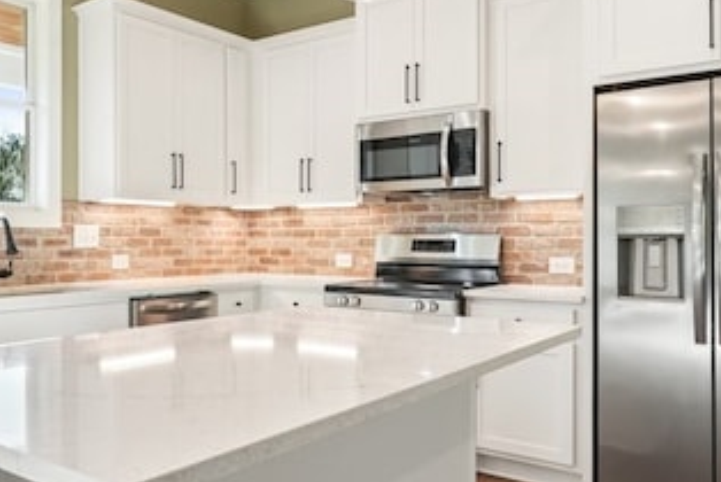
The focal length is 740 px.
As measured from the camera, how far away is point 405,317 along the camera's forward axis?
2.38m

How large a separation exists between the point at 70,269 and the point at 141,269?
22.3 inches

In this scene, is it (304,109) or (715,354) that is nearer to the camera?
(715,354)

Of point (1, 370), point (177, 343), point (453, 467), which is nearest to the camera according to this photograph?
point (1, 370)

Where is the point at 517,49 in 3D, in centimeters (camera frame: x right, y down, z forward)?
(78, -99, 400)

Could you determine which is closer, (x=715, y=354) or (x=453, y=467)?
(x=453, y=467)

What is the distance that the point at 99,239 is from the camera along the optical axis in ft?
13.3

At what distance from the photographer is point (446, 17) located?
407cm

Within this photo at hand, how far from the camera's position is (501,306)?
148 inches

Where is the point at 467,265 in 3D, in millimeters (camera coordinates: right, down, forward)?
(562, 130, 4323)

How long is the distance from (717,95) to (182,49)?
2.71m

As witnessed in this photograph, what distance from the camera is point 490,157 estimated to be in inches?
161

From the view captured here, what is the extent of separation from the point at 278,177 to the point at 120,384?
3.61 metres

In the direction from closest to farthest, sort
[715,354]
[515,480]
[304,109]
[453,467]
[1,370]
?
[1,370], [453,467], [715,354], [515,480], [304,109]

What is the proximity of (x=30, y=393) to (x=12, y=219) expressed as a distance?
2.67m

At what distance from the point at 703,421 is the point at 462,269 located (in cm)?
144

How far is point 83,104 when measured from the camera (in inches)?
153

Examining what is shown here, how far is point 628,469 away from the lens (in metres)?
3.40

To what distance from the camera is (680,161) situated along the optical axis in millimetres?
3253

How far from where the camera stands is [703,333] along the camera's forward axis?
3215mm

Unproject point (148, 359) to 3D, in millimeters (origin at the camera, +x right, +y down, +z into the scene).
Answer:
(-464, 258, 1556)

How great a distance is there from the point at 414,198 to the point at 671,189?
5.22ft

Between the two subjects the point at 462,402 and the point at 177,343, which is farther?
the point at 462,402
